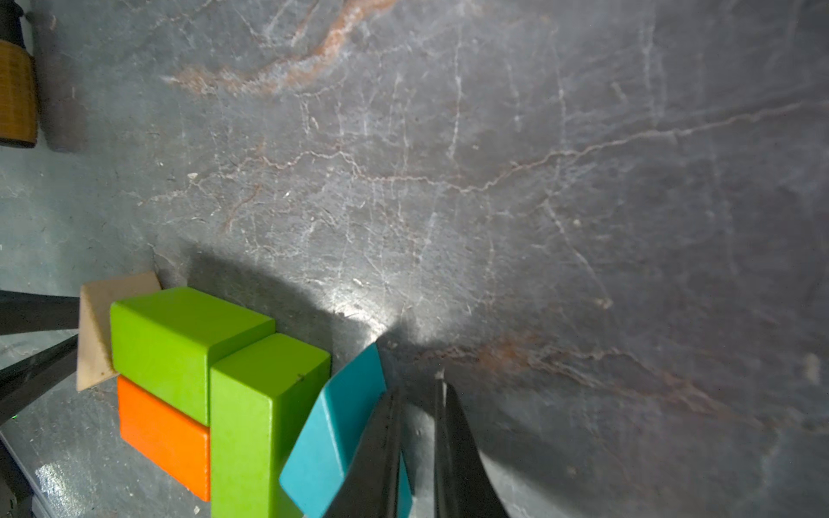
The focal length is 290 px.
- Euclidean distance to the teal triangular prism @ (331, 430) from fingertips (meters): 0.030
